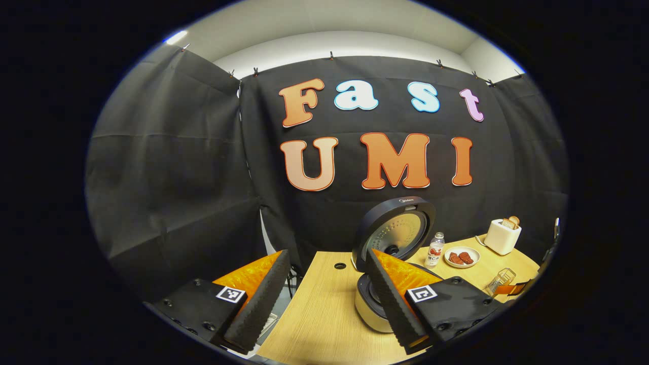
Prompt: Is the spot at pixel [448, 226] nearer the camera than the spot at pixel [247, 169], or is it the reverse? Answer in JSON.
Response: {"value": "spot at pixel [448, 226]"}

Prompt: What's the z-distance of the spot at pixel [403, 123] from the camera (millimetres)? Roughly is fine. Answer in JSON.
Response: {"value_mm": 713}

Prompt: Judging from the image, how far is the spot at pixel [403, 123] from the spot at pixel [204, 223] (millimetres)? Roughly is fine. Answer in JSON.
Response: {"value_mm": 1086}

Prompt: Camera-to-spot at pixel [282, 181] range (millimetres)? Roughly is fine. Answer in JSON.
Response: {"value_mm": 976}

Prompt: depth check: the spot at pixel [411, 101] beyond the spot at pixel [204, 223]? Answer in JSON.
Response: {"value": true}

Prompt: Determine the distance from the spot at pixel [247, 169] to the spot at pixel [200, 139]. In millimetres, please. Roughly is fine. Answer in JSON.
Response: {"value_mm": 416}

